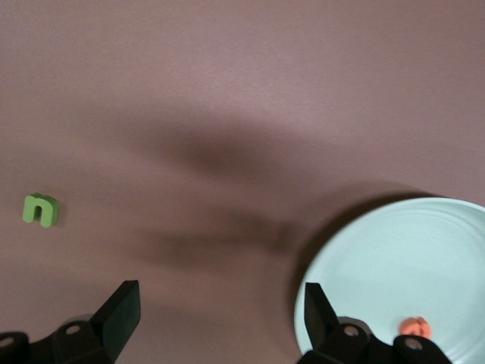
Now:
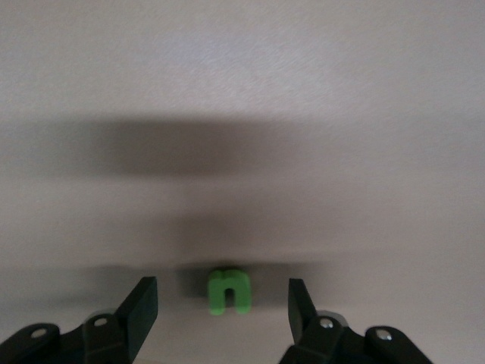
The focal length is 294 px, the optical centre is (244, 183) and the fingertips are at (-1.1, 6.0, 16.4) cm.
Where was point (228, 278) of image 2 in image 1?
[40, 198]
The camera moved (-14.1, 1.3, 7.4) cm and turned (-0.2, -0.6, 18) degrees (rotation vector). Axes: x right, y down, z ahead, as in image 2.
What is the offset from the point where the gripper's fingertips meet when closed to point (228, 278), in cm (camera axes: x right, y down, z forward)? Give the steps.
In image 1: (40, 198)
Lens distortion: small
Without the rotation = (40, 198) rotated by (0.2, 0.6, -18) degrees = (59, 258)
Shift in x = 59 - 228 = -169 px
Pixels from centre = 59 - 244 = -185 px
Depth = (focal length * move right - pixels from centre * move ahead) / shift = (294 * (-14.1) - (-185) * 7.4) / (-169) = (-4145.4 - (-1369)) / (-169) = -2776.4 / (-169) = 16.4 cm
Right of the camera = (x - centre x) * depth / focal length = (228 - 244) * 16.4 / 294 = -0.9 cm
Down from the camera = (y - centre y) * depth / focal length = (278 - 183) * 16.4 / 294 = 5.3 cm
Offset = (right, down, depth) - fingertips = (-0.9, 5.3, 16.4) - (-1.1, 6.0, 16.4) = (0.2, -0.7, 0.0) cm
Is that point where the fingertips would close? yes
